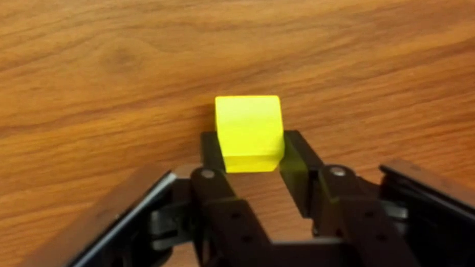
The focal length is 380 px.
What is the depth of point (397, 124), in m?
0.203
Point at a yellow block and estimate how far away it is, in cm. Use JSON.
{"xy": [247, 114], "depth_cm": 16.6}
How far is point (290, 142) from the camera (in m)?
0.156
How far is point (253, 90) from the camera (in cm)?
19.4
